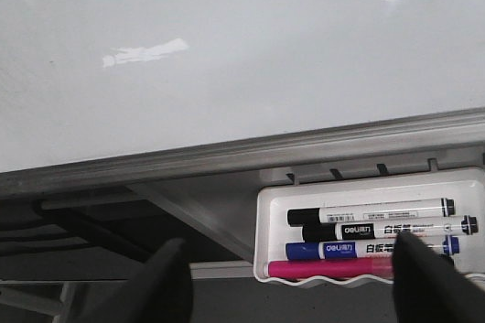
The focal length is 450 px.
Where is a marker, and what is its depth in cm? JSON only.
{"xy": [438, 207], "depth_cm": 36.6}
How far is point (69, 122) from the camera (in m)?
0.30
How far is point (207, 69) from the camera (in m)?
0.26
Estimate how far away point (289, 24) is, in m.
0.23
